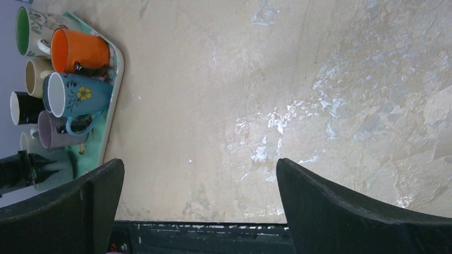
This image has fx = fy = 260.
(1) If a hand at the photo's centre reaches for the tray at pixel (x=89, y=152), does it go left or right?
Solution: left
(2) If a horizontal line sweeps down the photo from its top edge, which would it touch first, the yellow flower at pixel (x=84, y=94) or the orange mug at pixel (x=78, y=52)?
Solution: the orange mug
